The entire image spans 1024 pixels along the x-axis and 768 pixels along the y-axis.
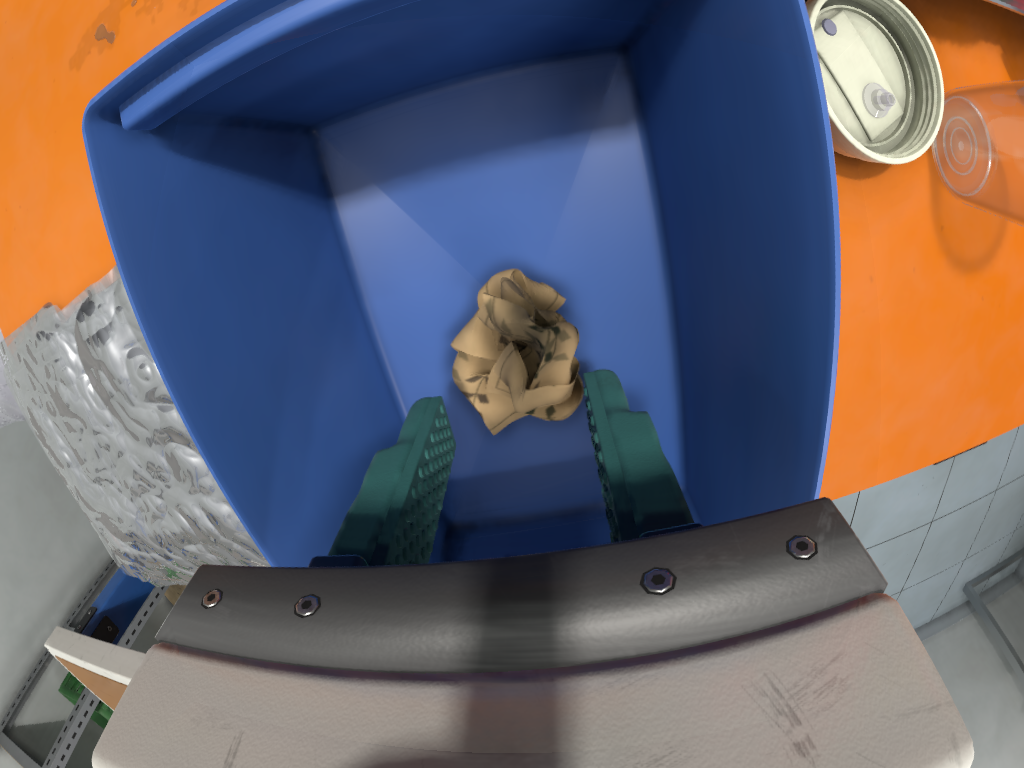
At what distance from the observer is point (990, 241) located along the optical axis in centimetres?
17.2

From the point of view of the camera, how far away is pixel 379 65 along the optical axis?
0.121 m

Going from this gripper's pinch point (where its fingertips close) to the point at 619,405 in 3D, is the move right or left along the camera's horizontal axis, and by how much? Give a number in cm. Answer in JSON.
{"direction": "right", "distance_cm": 2.7}

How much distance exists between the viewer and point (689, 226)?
0.153 m

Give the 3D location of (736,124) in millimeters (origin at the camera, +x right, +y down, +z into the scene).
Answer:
(55, -64, 94)

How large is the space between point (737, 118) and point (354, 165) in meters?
0.152

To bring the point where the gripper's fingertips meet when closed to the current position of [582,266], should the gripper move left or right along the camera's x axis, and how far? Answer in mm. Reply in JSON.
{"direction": "right", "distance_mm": 29}

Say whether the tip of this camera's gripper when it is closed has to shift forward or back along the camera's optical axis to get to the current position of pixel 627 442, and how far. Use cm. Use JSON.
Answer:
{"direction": "back", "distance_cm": 4.7}

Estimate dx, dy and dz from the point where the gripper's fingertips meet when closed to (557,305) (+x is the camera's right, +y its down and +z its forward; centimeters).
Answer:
(1.8, -4.2, 4.7)

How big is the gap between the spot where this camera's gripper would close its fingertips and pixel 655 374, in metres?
0.094

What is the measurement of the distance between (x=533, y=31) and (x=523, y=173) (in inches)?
2.52

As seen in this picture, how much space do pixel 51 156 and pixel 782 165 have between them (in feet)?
1.214

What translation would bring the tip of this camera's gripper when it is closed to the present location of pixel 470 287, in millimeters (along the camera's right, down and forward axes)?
(-20, -51, 49)

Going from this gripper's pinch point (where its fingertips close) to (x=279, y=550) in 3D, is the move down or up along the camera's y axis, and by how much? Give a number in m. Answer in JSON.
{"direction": "down", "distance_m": 0.039}

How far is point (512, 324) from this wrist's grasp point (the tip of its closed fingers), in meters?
0.033

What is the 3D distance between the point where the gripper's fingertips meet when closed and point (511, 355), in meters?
0.040

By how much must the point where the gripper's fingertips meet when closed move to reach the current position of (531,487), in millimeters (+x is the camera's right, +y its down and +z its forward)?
(9, 47, 96)

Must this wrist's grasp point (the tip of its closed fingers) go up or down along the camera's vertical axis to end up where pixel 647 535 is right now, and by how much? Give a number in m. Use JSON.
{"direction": "down", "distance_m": 0.018}

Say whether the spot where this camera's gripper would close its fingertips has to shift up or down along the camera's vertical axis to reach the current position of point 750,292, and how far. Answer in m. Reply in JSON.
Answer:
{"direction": "up", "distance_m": 0.034}

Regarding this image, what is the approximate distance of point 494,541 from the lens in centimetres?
24.8
